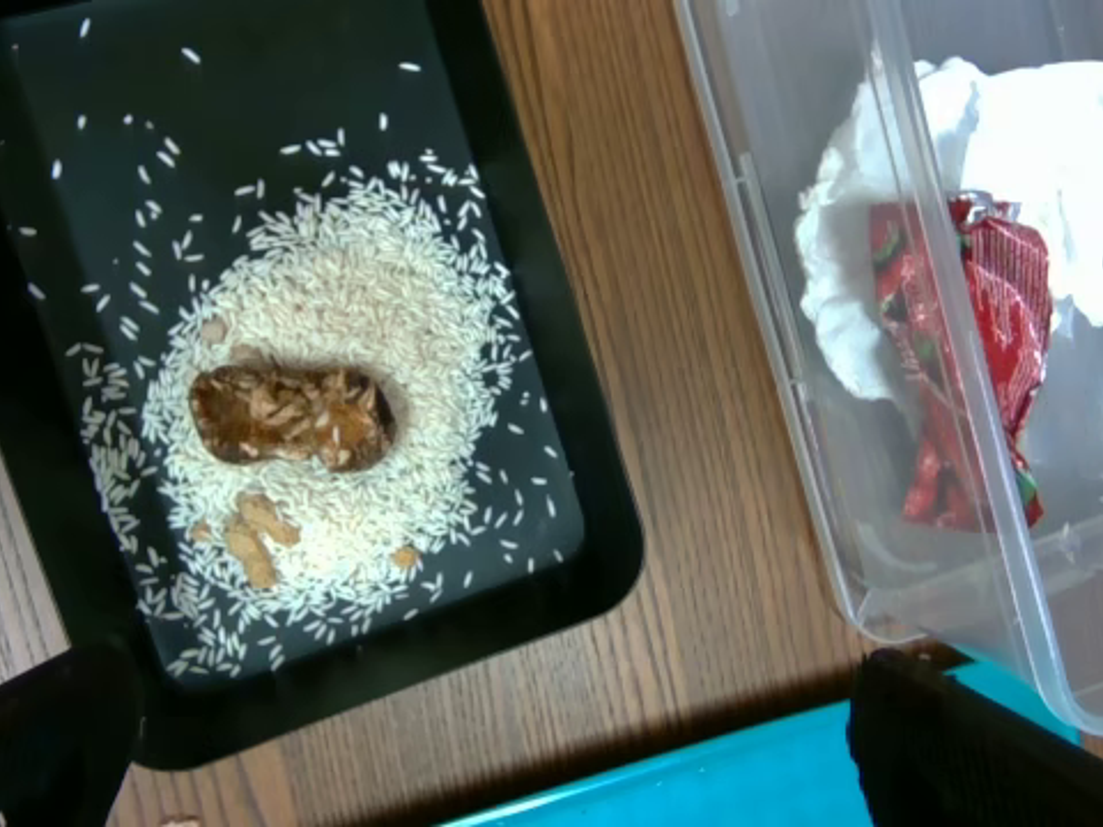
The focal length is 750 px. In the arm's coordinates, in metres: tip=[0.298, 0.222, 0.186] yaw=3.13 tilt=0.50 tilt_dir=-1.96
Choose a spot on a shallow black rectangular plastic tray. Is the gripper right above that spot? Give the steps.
Shallow black rectangular plastic tray: pixel (207, 720)
Going straight down, the gripper lands at: (395, 508)
Gap right in the image ≈ -0.067 m
Gap up in the image ≈ -0.075 m
Image right, in the arm's axes = (cos(yaw), sin(yaw)) = (cos(3.13), sin(3.13)) = (-1.000, 0.012)
Image up, in the arm's axes = (-sin(yaw), cos(yaw)) = (-0.012, -1.000)
Move = gap right · image right + gap up · image up = -0.067 · (-1.000, 0.012) + (-0.075) · (-0.012, -1.000) = (0.068, 0.074) m
New position = tip + move = (0.298, 0.222) + (0.068, 0.074) = (0.366, 0.296) m
Distance to move = √(0.068² + 0.074²) = 0.100 m
Lined up (within 0.02 m)? 0.100 ≥ 0.02, so no
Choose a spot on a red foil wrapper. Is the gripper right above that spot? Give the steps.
Red foil wrapper: pixel (1005, 251)
Going straight down, the gripper lands at: (395, 508)
Gap right in the image ≈ 0.207 m
Gap up in the image ≈ 0.094 m
Image right, in the arm's axes = (cos(yaw), sin(yaw)) = (cos(3.13), sin(3.13)) = (-1.000, 0.012)
Image up, in the arm's axes = (-sin(yaw), cos(yaw)) = (-0.012, -1.000)
Move = gap right · image right + gap up · image up = 0.207 · (-1.000, 0.012) + 0.094 · (-0.012, -1.000) = (-0.208, -0.092) m
New position = tip + move = (0.298, 0.222) + (-0.208, -0.092) = (0.090, 0.130) m
Distance to move = √((-0.208)² + (-0.092)²) = 0.227 m
Lined up (within 0.02 m)? 0.227 ≥ 0.02, so no
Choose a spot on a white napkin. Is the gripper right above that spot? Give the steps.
White napkin: pixel (1090, 148)
Going straight down, the gripper lands at: (395, 508)
Gap right in the image ≈ 0.272 m
Gap up in the image ≈ 0.145 m
Image right, in the arm's axes = (cos(yaw), sin(yaw)) = (cos(3.13), sin(3.13)) = (-1.000, 0.012)
Image up, in the arm's axes = (-sin(yaw), cos(yaw)) = (-0.012, -1.000)
Move = gap right · image right + gap up · image up = 0.272 · (-1.000, 0.012) + 0.145 · (-0.012, -1.000) = (-0.274, -0.142) m
New position = tip + move = (0.298, 0.222) + (-0.274, -0.142) = (0.024, 0.080) m
Distance to move = √((-0.274)² + (-0.142)²) = 0.309 m
Lined up (within 0.02 m)? 0.309 ≥ 0.02, so no
